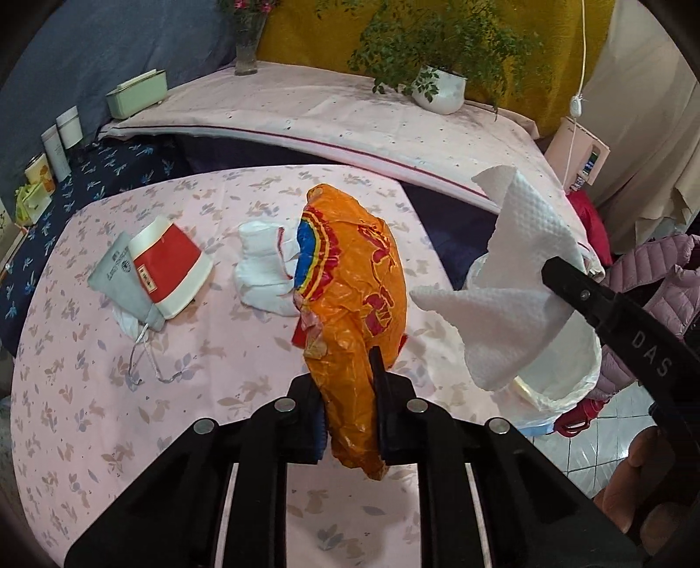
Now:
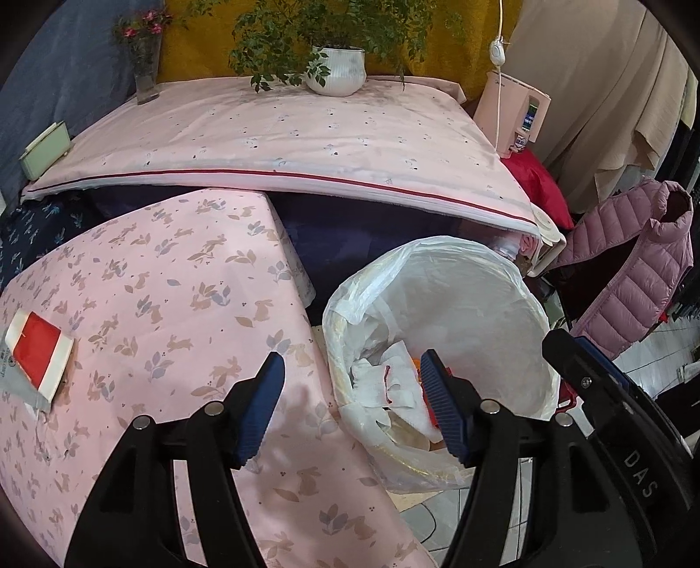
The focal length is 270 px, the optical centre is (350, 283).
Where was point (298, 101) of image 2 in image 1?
[410, 110]
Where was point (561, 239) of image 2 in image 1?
[601, 271]
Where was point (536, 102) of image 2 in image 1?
[598, 150]
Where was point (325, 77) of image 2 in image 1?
[433, 95]
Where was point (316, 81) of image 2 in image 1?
[424, 97]
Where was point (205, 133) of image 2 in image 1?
[337, 118]
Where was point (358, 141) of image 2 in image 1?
[469, 159]
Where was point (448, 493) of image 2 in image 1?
hidden
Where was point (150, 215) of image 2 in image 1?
[295, 173]
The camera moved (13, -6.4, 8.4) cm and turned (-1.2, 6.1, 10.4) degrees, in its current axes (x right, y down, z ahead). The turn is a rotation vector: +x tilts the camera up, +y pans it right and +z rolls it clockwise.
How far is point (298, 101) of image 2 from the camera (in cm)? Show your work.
Match in image 1: (410, 110)
Lens distortion: too large to triangulate
Depth ≈ 52.0 cm
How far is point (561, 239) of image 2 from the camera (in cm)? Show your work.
Match in image 1: (601, 271)
Lens distortion: too large to triangulate
Depth ≈ 53.7 cm
